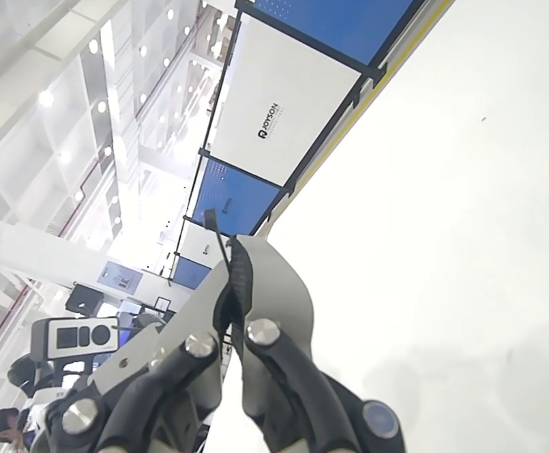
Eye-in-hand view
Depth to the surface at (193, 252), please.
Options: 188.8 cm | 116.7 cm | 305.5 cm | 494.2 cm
494.2 cm
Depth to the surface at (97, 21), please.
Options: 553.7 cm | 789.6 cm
553.7 cm
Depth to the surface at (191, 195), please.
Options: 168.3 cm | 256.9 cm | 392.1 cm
392.1 cm
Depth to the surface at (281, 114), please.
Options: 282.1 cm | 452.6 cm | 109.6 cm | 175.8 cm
282.1 cm
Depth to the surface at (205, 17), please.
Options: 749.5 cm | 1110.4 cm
749.5 cm
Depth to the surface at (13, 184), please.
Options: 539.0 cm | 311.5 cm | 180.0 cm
539.0 cm
